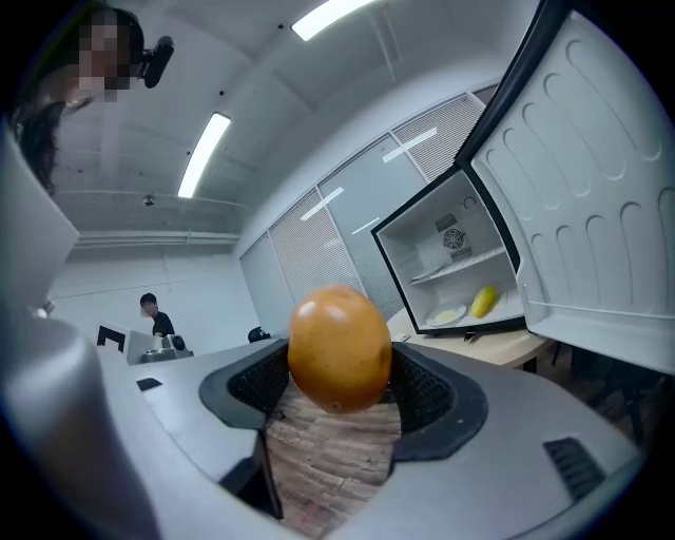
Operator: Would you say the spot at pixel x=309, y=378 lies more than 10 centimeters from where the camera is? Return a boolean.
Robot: false
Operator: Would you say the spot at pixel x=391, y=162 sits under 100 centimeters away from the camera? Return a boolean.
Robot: false
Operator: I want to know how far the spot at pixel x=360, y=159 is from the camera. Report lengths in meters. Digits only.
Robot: 1.602
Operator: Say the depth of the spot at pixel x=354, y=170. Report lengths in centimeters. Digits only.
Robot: 164.4
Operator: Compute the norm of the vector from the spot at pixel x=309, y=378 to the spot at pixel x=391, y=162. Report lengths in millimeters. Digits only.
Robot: 1870
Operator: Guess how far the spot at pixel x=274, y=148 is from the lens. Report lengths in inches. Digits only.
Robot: 87.4
